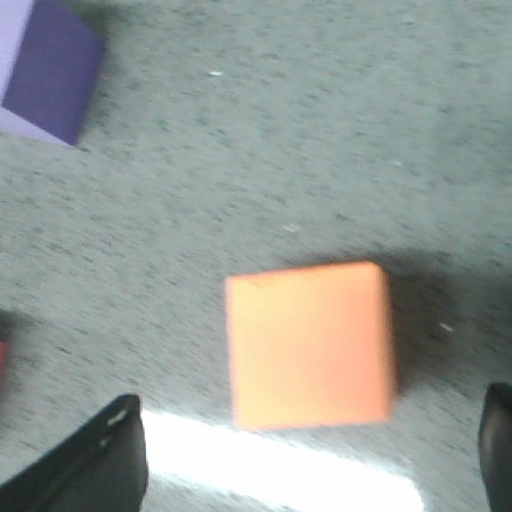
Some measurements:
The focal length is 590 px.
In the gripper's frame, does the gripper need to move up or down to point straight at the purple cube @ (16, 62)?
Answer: up
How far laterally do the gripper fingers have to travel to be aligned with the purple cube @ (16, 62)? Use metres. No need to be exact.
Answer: 0.14 left
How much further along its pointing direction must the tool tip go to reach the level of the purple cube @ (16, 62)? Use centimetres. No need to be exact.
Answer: 18
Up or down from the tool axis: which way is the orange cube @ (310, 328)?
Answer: down
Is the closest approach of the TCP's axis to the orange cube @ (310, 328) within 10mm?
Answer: no
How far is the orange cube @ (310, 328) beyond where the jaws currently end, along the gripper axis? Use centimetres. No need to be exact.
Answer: 11
